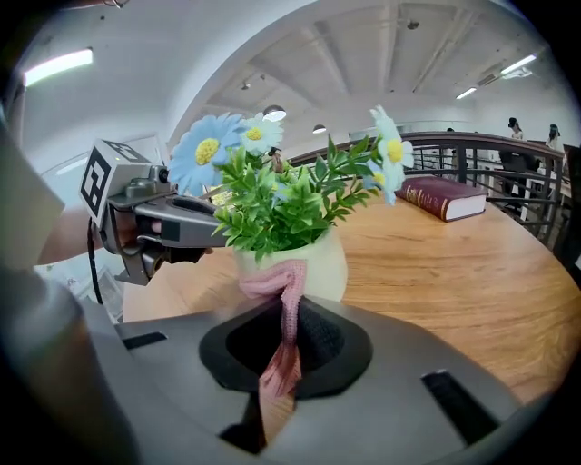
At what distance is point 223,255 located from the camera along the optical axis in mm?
295

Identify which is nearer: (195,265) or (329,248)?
(329,248)

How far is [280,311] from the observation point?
3.73 inches

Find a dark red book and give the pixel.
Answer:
(447, 197)

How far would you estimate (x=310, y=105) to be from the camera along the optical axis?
12.624 ft

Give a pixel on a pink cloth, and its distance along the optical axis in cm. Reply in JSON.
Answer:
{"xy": [290, 310], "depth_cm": 9.5}

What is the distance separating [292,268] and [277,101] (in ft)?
16.43

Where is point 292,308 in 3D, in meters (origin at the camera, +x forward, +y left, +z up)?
(0.094, -0.001, -0.059)

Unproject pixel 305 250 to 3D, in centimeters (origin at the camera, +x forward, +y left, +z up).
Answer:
(10.1, -1.0, -1.6)

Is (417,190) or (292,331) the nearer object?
(292,331)

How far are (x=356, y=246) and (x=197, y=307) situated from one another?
26.0 centimetres

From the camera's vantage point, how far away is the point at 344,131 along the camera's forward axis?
4537mm

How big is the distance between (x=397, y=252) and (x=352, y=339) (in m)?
0.17

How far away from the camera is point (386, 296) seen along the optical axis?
116mm

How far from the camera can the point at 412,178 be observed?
1.057ft

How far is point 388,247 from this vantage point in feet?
0.58

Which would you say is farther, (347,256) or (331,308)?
(347,256)

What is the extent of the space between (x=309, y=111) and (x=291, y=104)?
798mm

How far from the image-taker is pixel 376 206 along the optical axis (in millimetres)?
322
